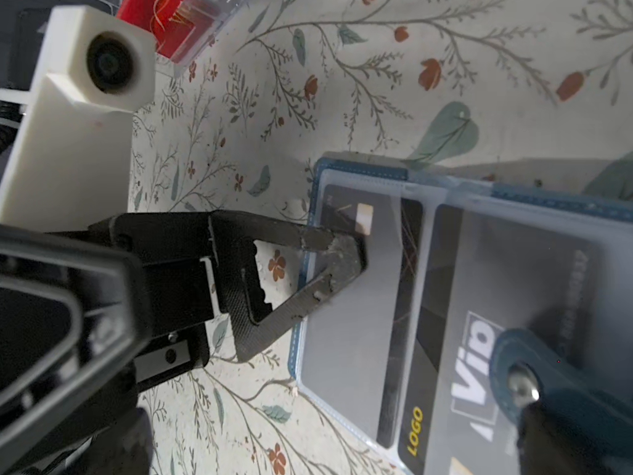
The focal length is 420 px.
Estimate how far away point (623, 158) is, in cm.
11.1
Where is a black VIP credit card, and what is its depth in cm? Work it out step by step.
Location: (356, 332)
Edge pixels: (345, 418), (375, 193)
Apparent size = √((375 − 345)² + (418 − 193)²) = 227 px
Actual size ≈ 8.6 cm
Distance from the camera = focal length × actual size / apparent size = 420 × 8.6 / 227 = 15.9 cm
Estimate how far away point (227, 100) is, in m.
0.30
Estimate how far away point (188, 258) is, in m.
0.18
